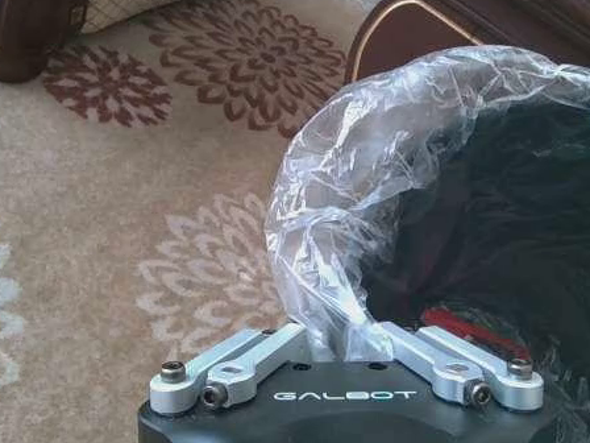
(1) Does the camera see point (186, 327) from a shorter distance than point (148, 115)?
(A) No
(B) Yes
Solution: B
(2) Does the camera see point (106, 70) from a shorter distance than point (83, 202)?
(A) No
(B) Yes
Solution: A
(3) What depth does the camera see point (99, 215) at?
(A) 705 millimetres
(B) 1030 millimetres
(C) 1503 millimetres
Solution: A
